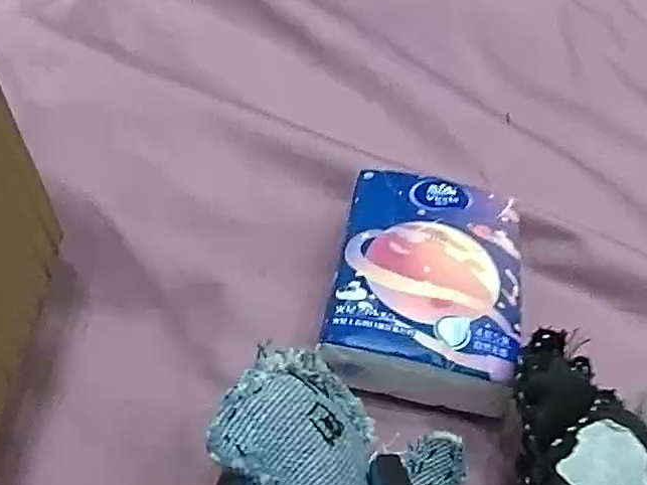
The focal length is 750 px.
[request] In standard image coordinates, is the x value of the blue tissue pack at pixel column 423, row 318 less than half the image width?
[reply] No
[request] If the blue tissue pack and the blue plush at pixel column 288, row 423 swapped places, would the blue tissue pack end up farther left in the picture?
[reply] Yes
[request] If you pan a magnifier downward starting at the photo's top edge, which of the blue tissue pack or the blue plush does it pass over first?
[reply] The blue tissue pack
